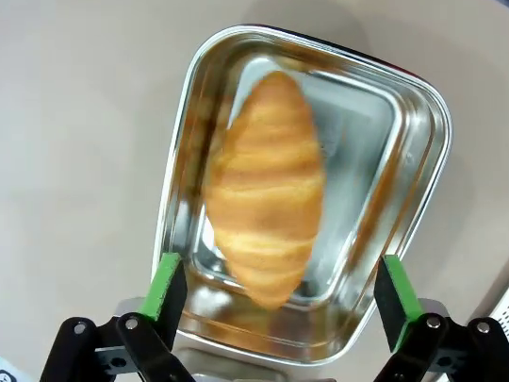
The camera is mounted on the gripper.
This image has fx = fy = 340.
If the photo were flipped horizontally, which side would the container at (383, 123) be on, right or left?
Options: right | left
left
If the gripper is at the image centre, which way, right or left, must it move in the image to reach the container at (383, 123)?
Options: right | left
right
